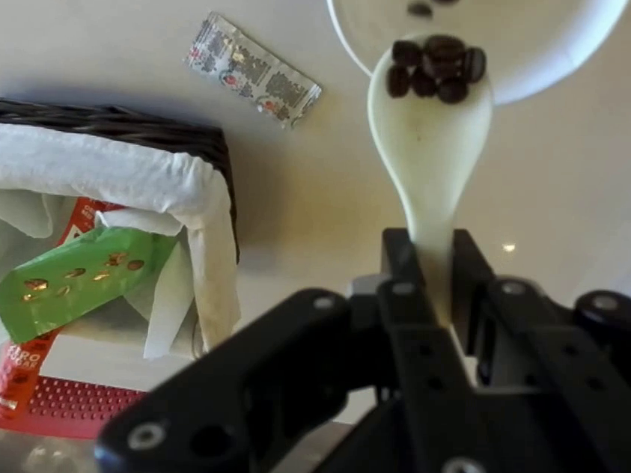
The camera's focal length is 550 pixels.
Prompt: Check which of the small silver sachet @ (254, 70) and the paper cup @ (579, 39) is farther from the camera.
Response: small silver sachet

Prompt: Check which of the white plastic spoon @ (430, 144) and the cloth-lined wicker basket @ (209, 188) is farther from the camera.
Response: cloth-lined wicker basket

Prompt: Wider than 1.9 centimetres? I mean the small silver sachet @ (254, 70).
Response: Yes

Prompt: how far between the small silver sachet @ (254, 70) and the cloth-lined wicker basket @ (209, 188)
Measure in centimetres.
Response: 7.5

